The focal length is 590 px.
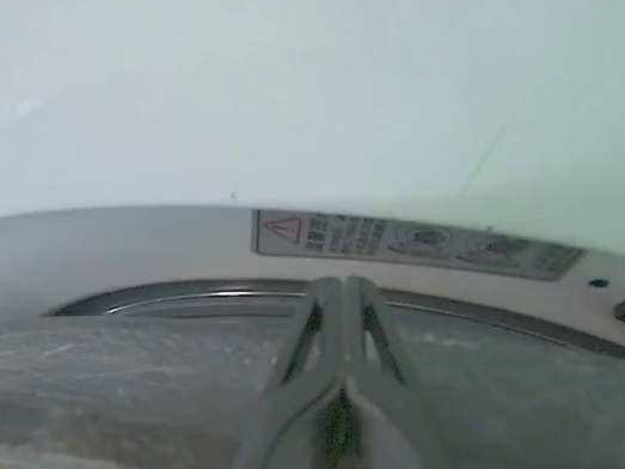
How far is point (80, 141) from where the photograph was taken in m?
0.11

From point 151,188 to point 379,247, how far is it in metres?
0.06

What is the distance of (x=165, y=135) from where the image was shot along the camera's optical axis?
0.348 ft

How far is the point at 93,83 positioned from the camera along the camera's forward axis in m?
0.10

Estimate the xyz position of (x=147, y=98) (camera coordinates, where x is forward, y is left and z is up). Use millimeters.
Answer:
(99, 27, 22)

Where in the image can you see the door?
(48, 399)

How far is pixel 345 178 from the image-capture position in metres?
0.11

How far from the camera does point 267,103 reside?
96 millimetres

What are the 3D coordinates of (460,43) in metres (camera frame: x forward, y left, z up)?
(0.081, -0.020, 0.026)

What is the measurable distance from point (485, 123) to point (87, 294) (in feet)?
0.50

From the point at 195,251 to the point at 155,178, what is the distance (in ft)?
0.17

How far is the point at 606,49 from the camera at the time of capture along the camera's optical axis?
7.7 cm

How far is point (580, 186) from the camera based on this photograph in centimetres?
9.9

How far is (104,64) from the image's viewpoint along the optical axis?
9.5 centimetres

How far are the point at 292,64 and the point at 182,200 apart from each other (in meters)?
0.04
